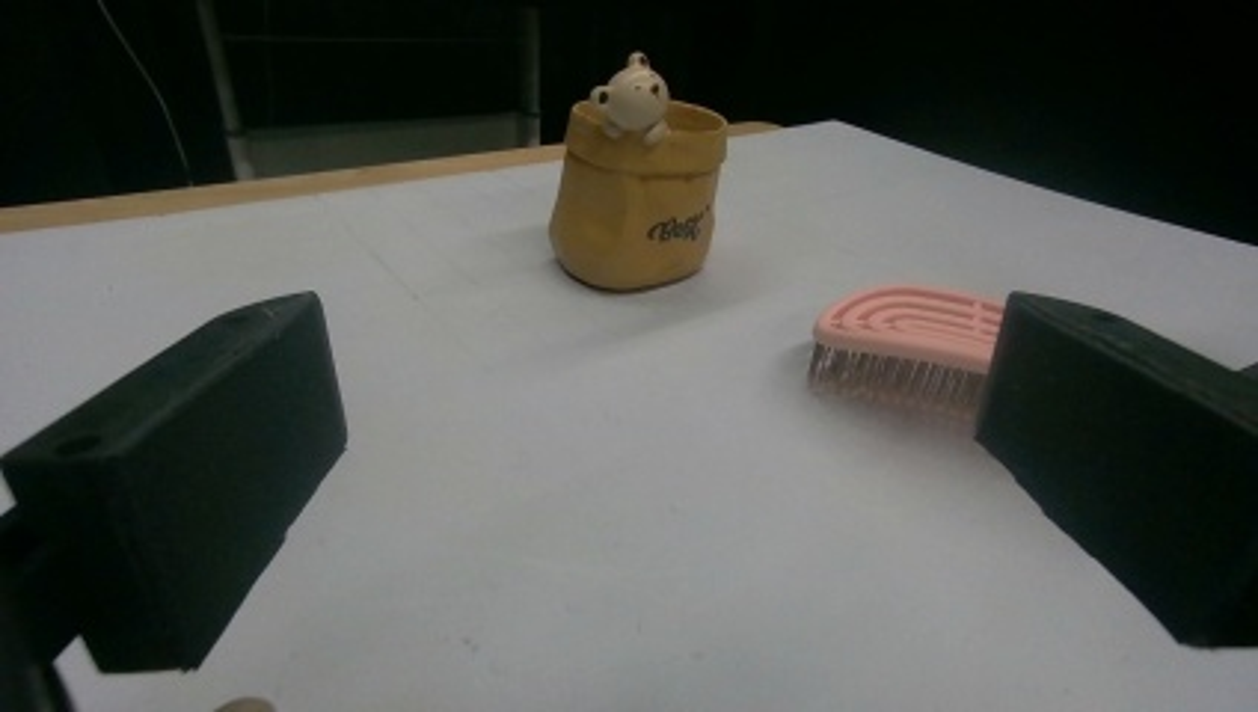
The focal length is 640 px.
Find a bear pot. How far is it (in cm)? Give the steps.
Location: (639, 194)
Edges: (620, 290), (658, 77)
Span in the image = √((658 − 620)² + (290 − 77)²) = 216 px
Physical span ≈ 9.7 cm
Depth = focal length × physical span / span in the image = 640 × 9.7 / 216 = 28.7 cm
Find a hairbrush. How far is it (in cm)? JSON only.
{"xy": [906, 327], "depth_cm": 24.8}
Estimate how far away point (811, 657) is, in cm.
16.2
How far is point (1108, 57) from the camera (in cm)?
98.5
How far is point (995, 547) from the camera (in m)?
0.20
